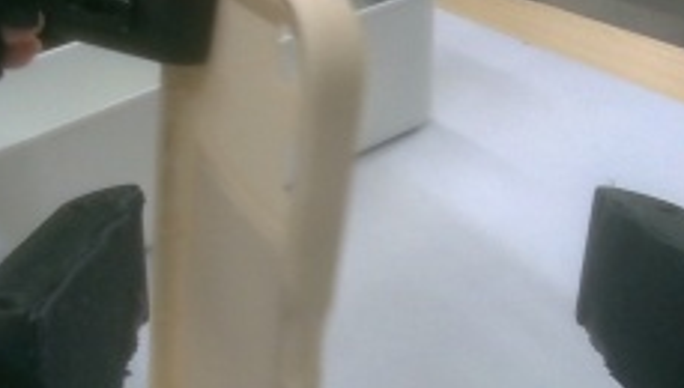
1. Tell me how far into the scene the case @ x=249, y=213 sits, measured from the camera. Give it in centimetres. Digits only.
15.8
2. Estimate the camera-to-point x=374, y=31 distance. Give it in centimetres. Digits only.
35.7
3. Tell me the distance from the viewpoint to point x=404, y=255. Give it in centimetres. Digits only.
33.2
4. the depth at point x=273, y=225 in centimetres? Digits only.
15.0
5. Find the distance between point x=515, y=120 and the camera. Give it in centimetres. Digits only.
41.2
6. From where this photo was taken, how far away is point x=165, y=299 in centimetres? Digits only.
20.4
